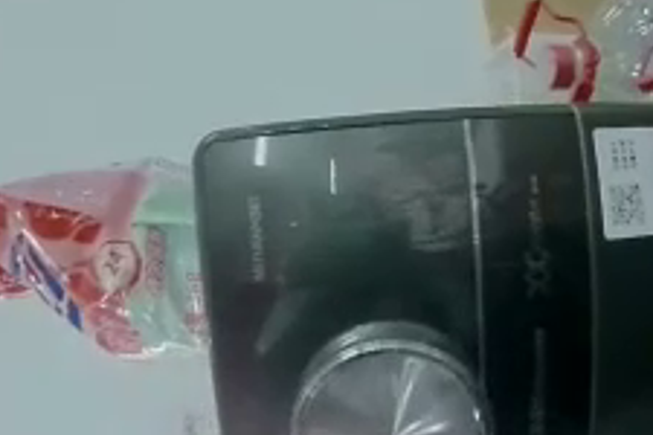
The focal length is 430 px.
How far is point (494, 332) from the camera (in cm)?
14.2
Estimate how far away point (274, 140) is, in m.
0.150
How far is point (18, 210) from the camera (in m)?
0.221
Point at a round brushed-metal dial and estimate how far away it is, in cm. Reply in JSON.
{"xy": [390, 421], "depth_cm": 12.8}
